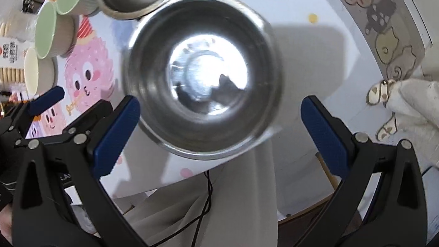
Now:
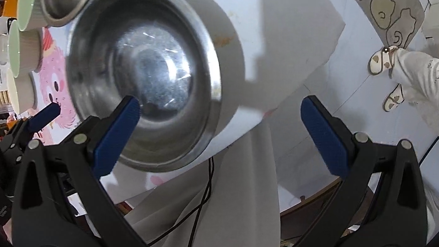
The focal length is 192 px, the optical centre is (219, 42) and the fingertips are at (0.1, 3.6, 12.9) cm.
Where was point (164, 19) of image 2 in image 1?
[231, 34]
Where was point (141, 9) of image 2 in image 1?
[211, 21]
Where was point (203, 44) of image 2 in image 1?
[275, 59]
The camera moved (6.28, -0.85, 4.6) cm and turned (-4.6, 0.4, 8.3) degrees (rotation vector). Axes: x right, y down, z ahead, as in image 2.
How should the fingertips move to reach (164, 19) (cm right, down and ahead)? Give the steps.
Same point in image 1: (231, 34)
Lens distortion: small
Without the rotation = (231, 34) rotated by (4.6, -0.4, -8.3) degrees = (227, 17)
Disparity in x = 227 - 164 = 63 px
Pixels from centre = 227 - 219 = 8 px
Depth = (focal length · move right - pixels from centre · move ahead) / disparity = (192 · 6.28 - 8 · 4.6) / 63 = (1205.76 - 36.8) / 63 = 1168.96 / 63 = 18.6 cm
Right of the camera ≈ -5.5 cm
Down from the camera ≈ -2.3 cm
Offset = (right, down, depth) - fingertips = (-5.5, -2.3, 18.6) - (0.1, 3.6, 12.9) = (-5.6, -5.9, 5.7) cm
Would the fingertips close on that exact spot? no
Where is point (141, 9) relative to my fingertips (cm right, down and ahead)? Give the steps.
Same point in image 1: (211, 21)
Lens distortion: too large to triangulate
Depth by eye ≈ 18.2 cm
Right of the camera ≈ -8.0 cm
Down from the camera ≈ -3.4 cm
Offset = (right, down, depth) - fingertips = (-8.0, -3.4, 18.2) - (0.1, 3.6, 12.9) = (-8.1, -7.0, 5.3) cm
Would the fingertips close on that exact spot? no
